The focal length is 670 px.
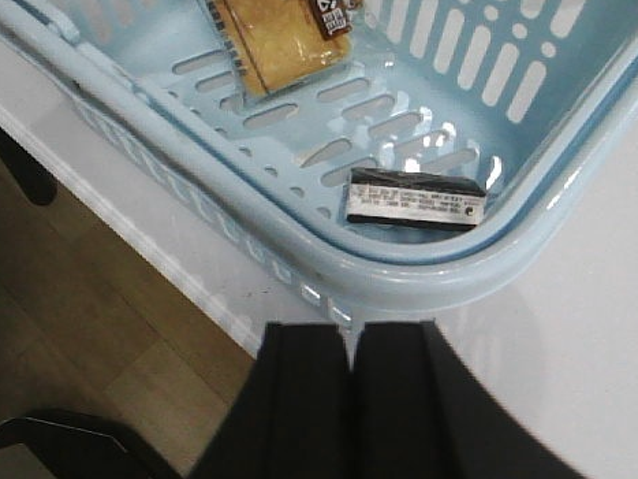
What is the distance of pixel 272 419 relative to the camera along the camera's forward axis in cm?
8.8

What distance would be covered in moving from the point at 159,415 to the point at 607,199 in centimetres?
91.1

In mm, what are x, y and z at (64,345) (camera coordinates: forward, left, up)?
(1197, 437, -181)

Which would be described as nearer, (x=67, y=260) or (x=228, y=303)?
(x=228, y=303)

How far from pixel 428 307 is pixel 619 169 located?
28.1cm

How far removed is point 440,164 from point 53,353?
96.3 centimetres

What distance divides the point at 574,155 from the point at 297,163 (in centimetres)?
22.6

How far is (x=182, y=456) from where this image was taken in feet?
3.698

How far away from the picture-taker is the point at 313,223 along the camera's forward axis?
8.36 inches

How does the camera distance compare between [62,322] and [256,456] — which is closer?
[256,456]

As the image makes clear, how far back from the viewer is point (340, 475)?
7.7 centimetres

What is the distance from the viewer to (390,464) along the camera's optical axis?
0.079m

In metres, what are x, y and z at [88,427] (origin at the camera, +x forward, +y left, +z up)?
(1.138, 0.375, -0.303)

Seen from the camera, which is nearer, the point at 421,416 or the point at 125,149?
the point at 421,416

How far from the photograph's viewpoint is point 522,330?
1.275 feet

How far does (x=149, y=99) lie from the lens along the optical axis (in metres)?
0.232

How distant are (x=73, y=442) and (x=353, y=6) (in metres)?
0.938

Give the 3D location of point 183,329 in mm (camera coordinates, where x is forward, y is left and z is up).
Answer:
(1209, 238, -156)

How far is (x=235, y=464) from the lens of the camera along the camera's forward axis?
0.079m

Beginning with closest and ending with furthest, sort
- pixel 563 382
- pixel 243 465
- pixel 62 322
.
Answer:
pixel 243 465, pixel 563 382, pixel 62 322

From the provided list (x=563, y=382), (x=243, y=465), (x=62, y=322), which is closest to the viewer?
(x=243, y=465)

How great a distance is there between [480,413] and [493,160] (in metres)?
0.363

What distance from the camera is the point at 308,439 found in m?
0.083
